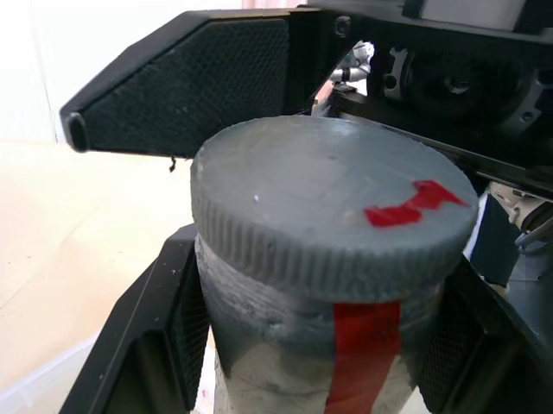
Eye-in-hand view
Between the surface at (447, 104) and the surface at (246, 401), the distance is 91 mm.
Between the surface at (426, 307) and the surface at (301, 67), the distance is 67 mm.
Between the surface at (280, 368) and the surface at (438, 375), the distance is 34 mm.
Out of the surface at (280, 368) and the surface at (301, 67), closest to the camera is the surface at (280, 368).
